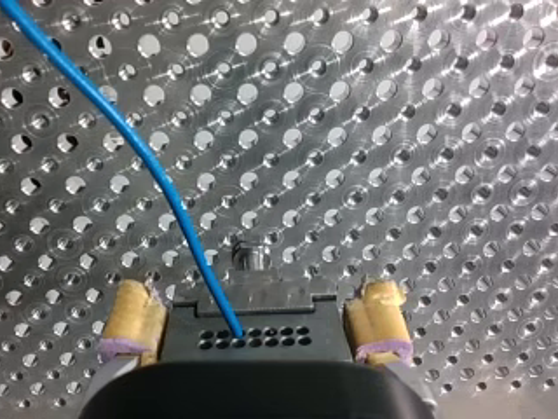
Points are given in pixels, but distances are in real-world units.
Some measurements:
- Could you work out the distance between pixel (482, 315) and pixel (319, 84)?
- About 6.0 inches
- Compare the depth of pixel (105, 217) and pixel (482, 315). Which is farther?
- Pixel (482, 315)
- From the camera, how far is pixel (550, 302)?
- About 11.2 inches
